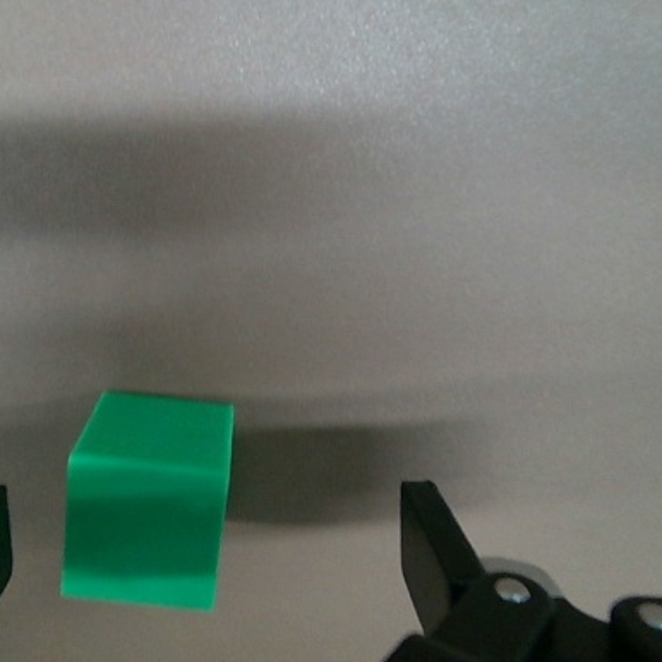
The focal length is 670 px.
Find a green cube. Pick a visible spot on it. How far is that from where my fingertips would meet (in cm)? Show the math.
Where the fingertips would meet: pixel (205, 494), depth ≈ 16.4 cm
Green cube: pixel (148, 474), depth ≈ 14.3 cm
Forward = object depth − fingertip depth = 14.3 − 16.4 = -2.1 cm
Right of the fingertips ≈ -1.1 cm
Down from the fingertips ≈ -1.2 cm
Straight-line distance = √(forward² + right² + down²) = √((-2.1)² + (-1.1)² + (-1.2)²) = 2.7 cm
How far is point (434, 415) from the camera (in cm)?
17.3
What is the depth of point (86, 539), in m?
0.146
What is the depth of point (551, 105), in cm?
15.6
